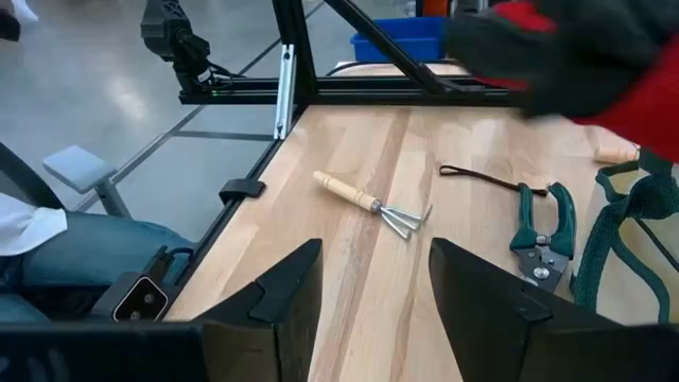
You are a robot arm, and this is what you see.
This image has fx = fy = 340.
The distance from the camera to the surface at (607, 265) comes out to 30.5 centimetres.
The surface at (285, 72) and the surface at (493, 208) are 37.8 centimetres apart.
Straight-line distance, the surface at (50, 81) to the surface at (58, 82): 9.2 centimetres.
